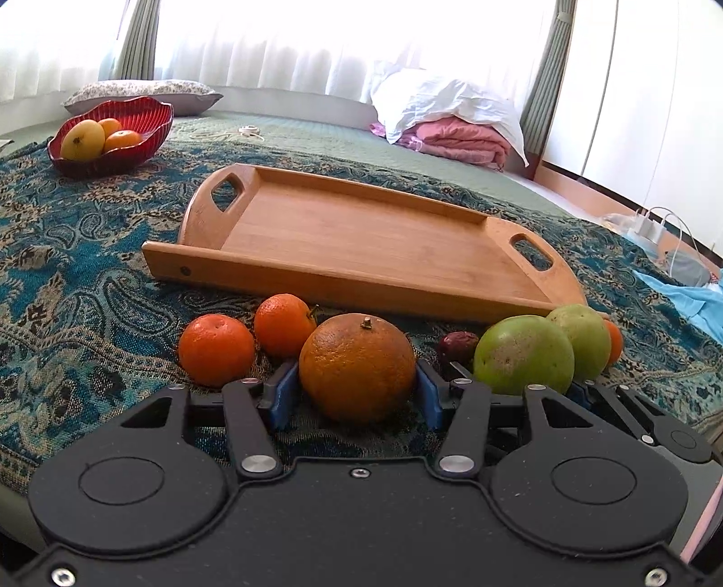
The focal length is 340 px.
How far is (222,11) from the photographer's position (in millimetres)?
1192

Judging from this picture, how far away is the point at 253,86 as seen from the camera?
4.775 feet

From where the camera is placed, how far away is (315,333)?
135 millimetres

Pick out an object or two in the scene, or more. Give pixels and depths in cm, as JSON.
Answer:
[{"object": "wooden tray", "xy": [362, 235], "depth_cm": 32.0}, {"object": "big orange", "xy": [356, 365], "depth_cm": 12.1}]

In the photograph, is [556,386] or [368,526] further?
[556,386]

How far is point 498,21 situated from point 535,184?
3.237 ft

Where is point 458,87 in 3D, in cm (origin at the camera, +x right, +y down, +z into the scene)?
(45.3, -90.3, 131.8)

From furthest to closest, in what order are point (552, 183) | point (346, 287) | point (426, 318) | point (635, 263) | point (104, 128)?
point (552, 183)
point (635, 263)
point (104, 128)
point (426, 318)
point (346, 287)

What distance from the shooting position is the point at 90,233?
224mm

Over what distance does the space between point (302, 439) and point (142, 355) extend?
89 mm

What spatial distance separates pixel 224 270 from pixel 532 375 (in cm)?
18.1

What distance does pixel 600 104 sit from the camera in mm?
1102

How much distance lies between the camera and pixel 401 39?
1402 millimetres

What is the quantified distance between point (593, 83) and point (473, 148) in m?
0.77

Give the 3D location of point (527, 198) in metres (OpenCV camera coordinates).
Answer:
(0.516, -0.263, 0.929)

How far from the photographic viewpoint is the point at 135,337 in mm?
145

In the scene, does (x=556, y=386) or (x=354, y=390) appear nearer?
(x=354, y=390)

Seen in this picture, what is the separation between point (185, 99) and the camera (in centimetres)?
107.2
